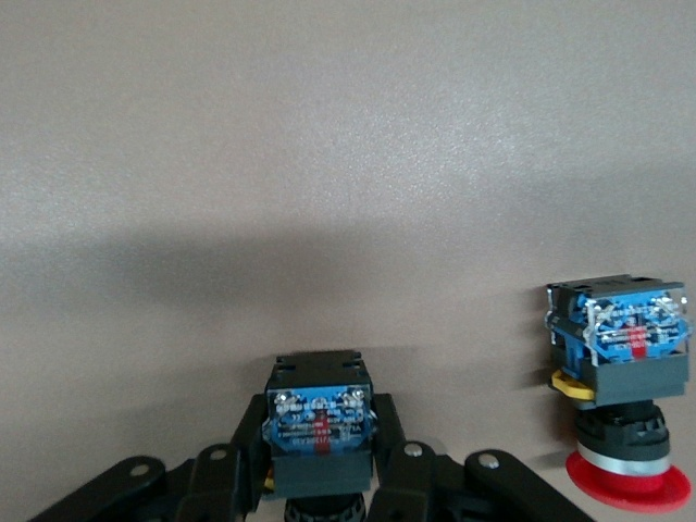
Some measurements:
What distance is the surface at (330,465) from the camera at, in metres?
0.13 metres
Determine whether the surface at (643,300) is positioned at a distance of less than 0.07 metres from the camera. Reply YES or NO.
NO
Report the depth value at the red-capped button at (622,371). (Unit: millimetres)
136 millimetres
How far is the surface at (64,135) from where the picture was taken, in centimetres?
15 centimetres
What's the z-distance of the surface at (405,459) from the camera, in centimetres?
11 centimetres
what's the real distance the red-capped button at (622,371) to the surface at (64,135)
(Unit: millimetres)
207 millimetres
